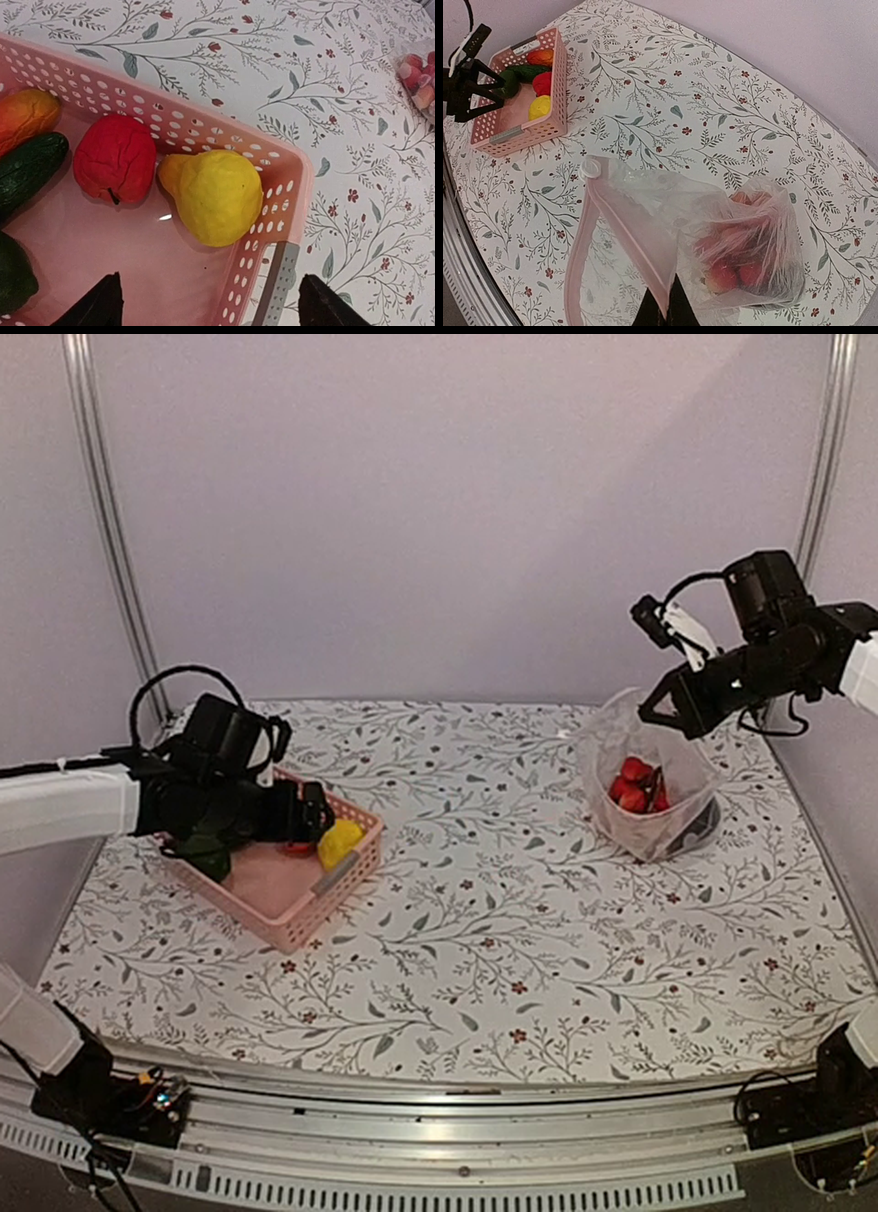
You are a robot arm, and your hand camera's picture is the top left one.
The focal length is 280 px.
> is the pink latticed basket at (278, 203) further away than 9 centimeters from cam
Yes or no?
yes
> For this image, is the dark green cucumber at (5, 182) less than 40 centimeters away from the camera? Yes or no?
yes
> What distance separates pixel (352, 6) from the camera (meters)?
Depth: 0.413 meters.
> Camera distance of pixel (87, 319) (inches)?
Maybe 2.5 inches.
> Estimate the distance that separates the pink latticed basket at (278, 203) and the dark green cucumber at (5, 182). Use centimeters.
~21.1 centimeters
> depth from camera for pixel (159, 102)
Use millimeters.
184 millimeters from the camera.
